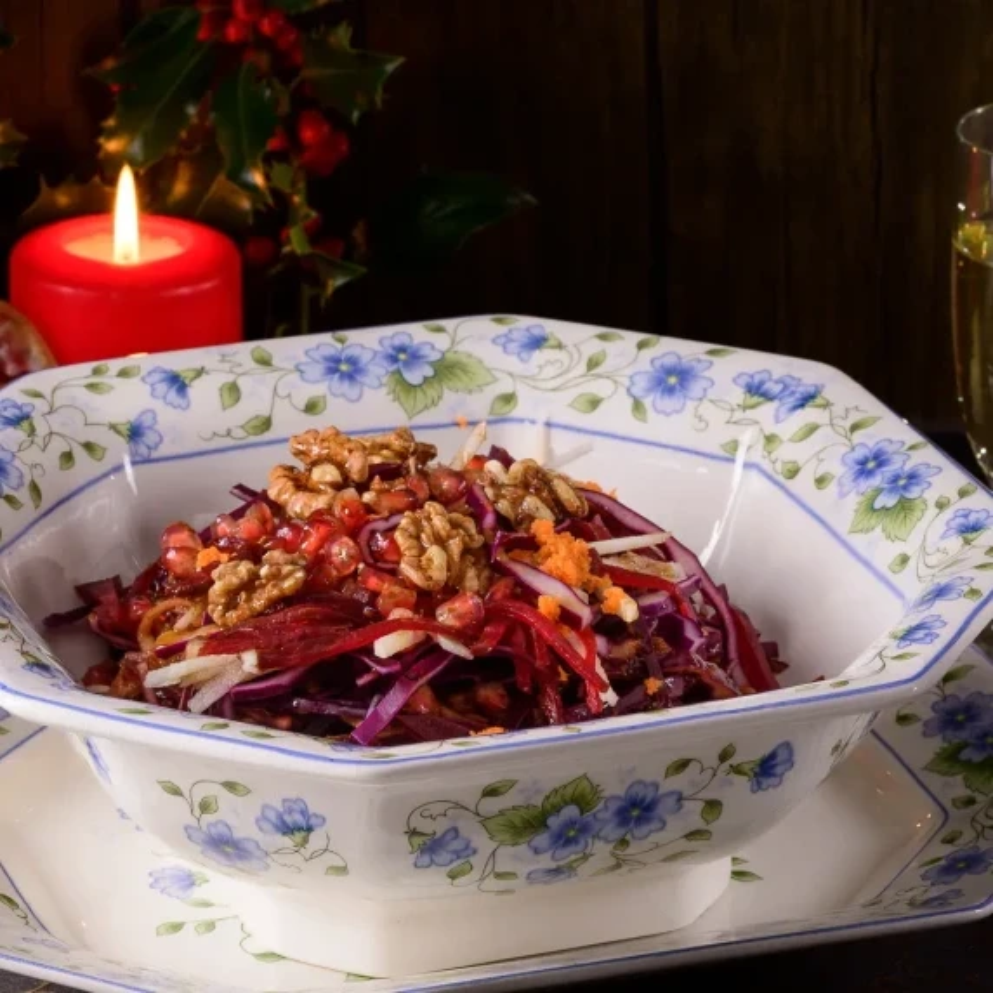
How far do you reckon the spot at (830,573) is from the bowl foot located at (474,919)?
139 millimetres

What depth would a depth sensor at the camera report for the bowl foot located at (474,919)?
648 millimetres

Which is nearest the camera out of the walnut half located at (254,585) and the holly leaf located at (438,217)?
the walnut half

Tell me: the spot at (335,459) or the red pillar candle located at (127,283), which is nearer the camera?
the spot at (335,459)

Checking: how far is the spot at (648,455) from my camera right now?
783 millimetres

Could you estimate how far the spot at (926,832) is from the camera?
694 millimetres

